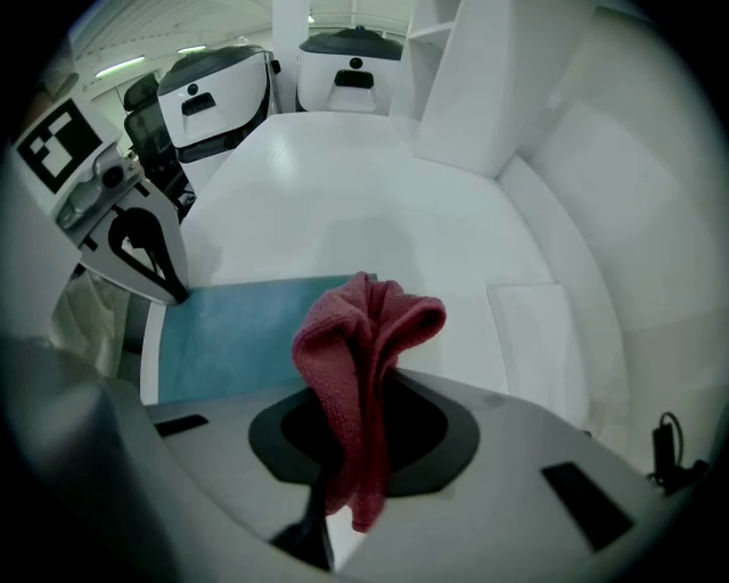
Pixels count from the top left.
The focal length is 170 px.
<question>What's the depth of the cloth at (367, 331) in this frame?
A. 9.5 cm
B. 15.8 cm
C. 26.3 cm
D. 44.0 cm</question>
<answer>A</answer>
<question>How far off is point (263, 349) from whoever took this picture?
A. 12.3 cm
B. 25.3 cm</question>
<answer>A</answer>
<question>Which sits in front relative to the camera, point (230, 247) or point (268, 367)?
A. point (268, 367)
B. point (230, 247)</question>
<answer>A</answer>
